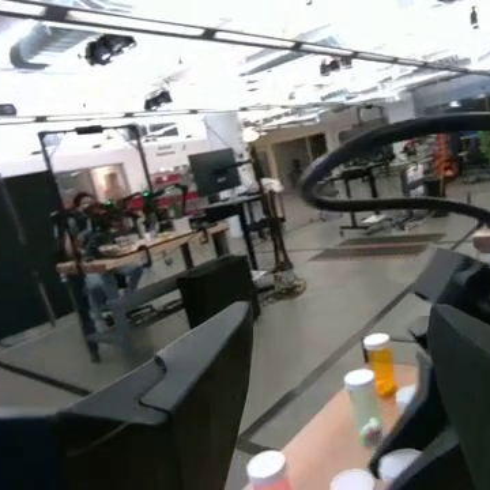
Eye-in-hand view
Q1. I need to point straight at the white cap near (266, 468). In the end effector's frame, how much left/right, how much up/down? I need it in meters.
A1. left by 0.039 / down by 0.179

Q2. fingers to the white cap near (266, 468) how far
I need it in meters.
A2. 0.221

